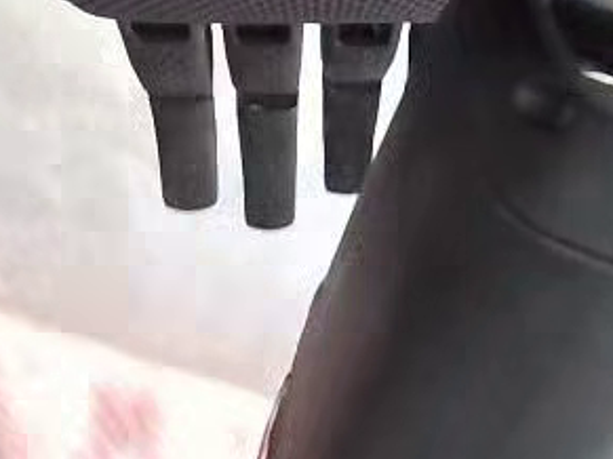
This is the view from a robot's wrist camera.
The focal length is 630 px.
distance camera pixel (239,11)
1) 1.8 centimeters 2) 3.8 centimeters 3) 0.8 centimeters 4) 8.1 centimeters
4) 8.1 centimeters
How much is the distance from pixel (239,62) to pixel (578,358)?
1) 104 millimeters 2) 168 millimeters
1) 104 millimeters
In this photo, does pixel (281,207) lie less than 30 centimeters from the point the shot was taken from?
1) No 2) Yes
2) Yes
